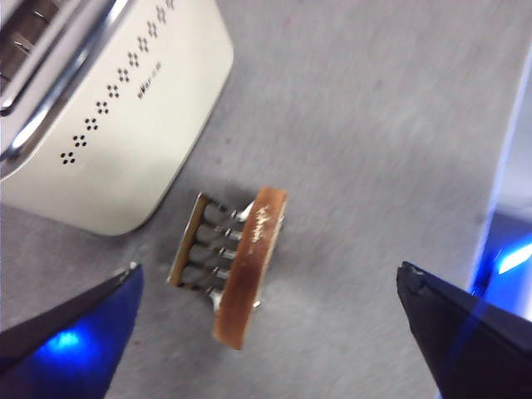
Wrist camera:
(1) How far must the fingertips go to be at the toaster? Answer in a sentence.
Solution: That's about 19.3 centimeters.
